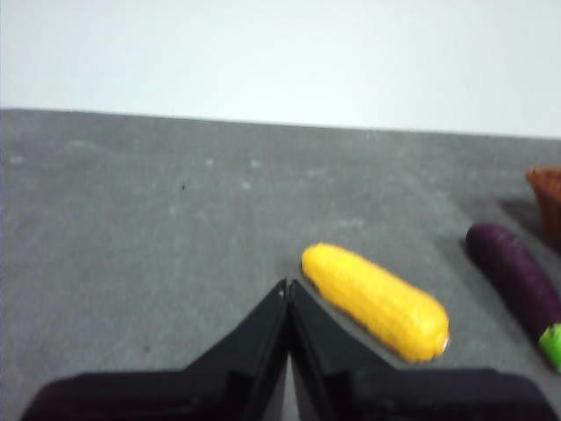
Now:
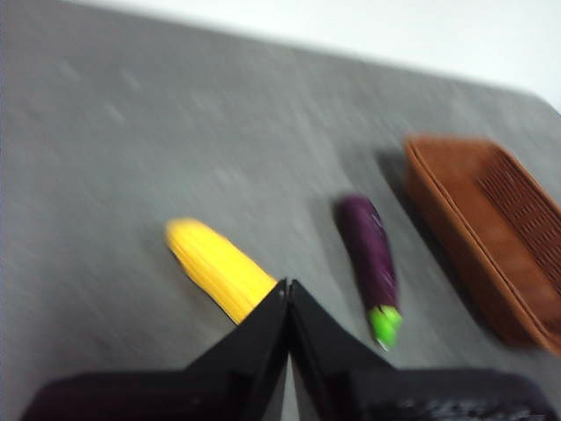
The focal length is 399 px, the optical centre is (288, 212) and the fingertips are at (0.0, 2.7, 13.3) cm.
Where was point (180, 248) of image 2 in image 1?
[316, 267]
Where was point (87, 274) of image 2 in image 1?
[232, 291]
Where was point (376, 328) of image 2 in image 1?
[552, 356]
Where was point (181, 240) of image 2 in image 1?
[315, 260]
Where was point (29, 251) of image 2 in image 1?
[183, 274]
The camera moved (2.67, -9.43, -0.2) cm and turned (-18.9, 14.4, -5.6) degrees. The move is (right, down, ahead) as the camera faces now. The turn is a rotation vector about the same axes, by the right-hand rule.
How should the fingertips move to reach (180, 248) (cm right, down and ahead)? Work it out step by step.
Same point in image 1: (316, 267)
Lens distortion: small
Corrected for the turn = (316, 267) rotated by (18.9, -14.4, 5.6) degrees = (215, 131)
Shift in y = 131 - 248 = -117 px
Pixels from centre = 131 - 212 = -81 px
Depth = (focal length × move down - pixels from centre × move ahead) / shift = (399 × (-9.43) - (-81) × (-0.2)) / (-117) = (-3762.57 - 16.2) / (-117) = -3778.77 / (-117) = 32.3 cm
Right of the camera = (x - centre x) × depth / focal length = (180 - 288) × 32.3 / 399 = -8.7 cm
Down from the camera = (y - centre y) × depth / focal length = (248 - 212) × 32.3 / 399 = 2.9 cm
Offset = (right, down, depth) - fingertips = (-8.7, 2.9, 32.3) - (0.0, 2.7, 13.3) = (-8.7, 0.2, 19.0) cm
If I closed now, would that point be between the fingertips? no
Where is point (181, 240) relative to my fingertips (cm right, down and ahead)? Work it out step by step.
Same point in image 1: (315, 260)
Lens distortion: small
Corrected for the turn = (315, 260) rotated by (18.9, -14.4, 5.6) degrees = (214, 123)
Shift in y = 123 - 240 = -117 px
Pixels from centre = 123 - 212 = -89 px
Depth = (focal length × move down - pixels from centre × move ahead) / shift = (399 × (-9.43) - (-89) × (-0.2)) / (-117) = (-3762.57 - 17.8) / (-117) = -3780.37 / (-117) = 32.3 cm
Right of the camera = (x - centre x) × depth / focal length = (181 - 288) × 32.3 / 399 = -8.7 cm
Down from the camera = (y - centre y) × depth / focal length = (240 - 212) × 32.3 / 399 = 2.3 cm
Offset = (right, down, depth) - fingertips = (-8.7, 2.3, 32.3) - (0.0, 2.7, 13.3) = (-8.7, -0.4, 19.0) cm
If I closed now, would that point be between the fingertips? no
